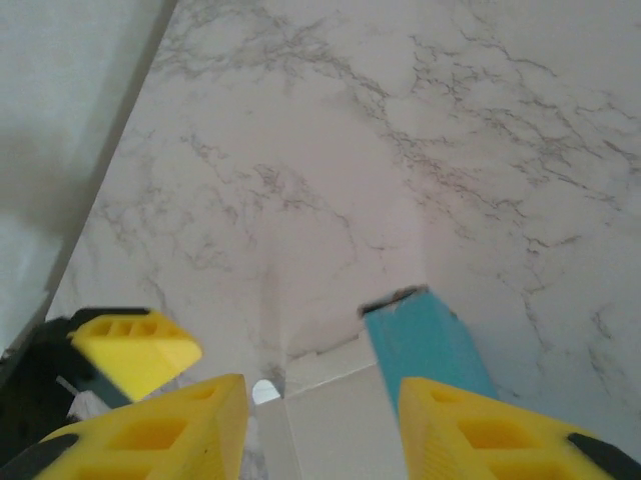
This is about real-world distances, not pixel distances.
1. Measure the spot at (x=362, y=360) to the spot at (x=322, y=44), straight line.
296 millimeters.
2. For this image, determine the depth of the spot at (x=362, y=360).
289 millimeters.
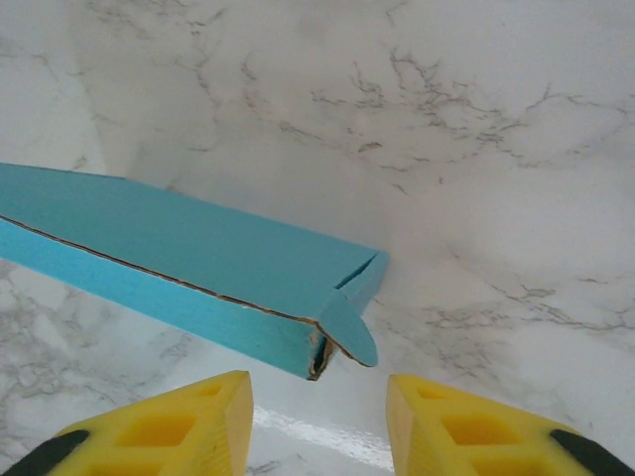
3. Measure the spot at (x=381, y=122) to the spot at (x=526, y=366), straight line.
167 millimeters.
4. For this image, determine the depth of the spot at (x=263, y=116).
265 millimeters.
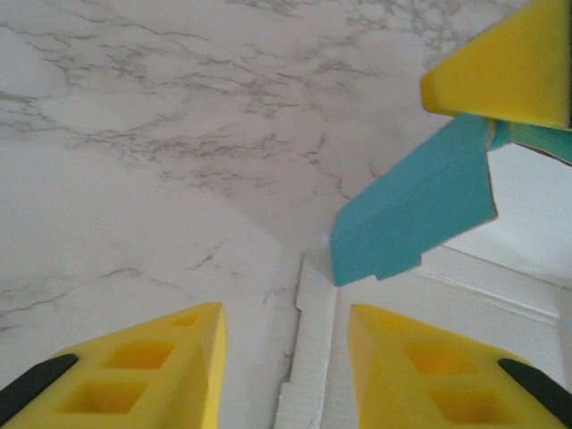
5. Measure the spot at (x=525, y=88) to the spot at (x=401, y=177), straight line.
70 millimeters.
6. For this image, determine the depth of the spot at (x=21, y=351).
147 millimeters.
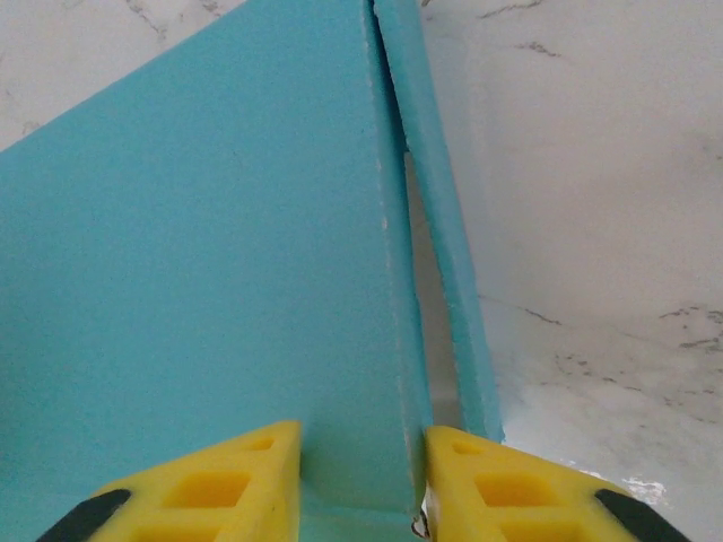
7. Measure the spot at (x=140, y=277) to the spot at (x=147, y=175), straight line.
35 millimeters.
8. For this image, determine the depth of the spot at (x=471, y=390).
117 millimeters.
